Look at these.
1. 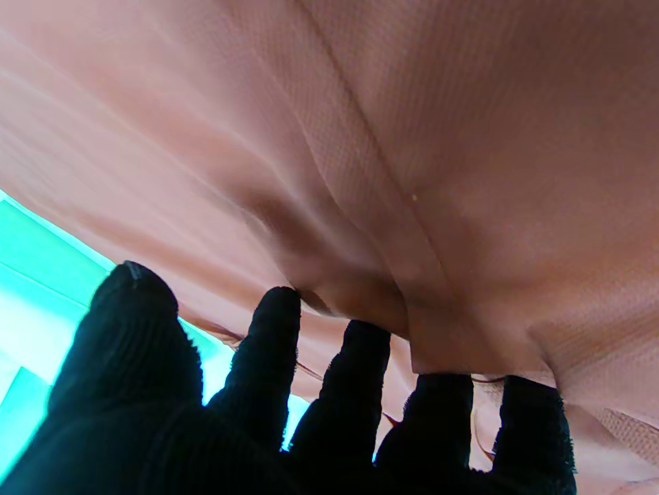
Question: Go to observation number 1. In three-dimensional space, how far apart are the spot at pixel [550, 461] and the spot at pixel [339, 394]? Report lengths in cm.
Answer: Best guess: 5.1 centimeters.

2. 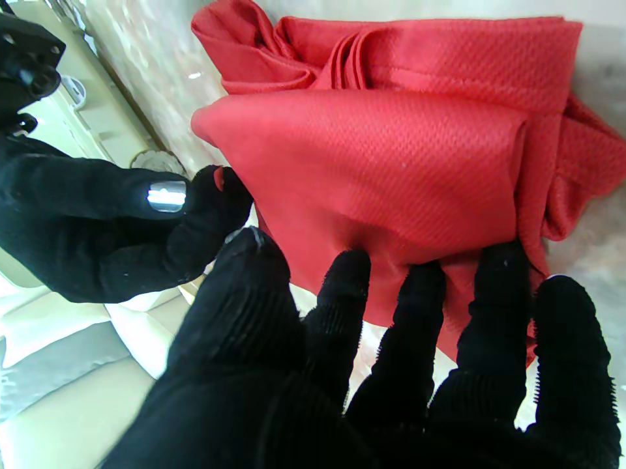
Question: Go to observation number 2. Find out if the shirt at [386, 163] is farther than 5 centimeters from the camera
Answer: Yes.

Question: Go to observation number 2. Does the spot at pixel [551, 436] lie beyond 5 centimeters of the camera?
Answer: Yes.

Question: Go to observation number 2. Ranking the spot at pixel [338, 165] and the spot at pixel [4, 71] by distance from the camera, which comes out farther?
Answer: The spot at pixel [4, 71] is farther.

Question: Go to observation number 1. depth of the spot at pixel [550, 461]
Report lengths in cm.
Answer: Estimated at 8.9 centimeters.

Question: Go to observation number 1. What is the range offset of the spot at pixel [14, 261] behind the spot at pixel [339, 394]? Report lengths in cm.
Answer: 34.0 centimeters, approximately.

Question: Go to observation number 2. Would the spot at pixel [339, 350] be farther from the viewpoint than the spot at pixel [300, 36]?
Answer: No.

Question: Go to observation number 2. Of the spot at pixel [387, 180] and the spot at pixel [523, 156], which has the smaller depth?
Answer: The spot at pixel [523, 156] is in front.

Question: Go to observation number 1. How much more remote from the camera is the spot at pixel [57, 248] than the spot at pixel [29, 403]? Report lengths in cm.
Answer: The gap is 8.5 centimeters.

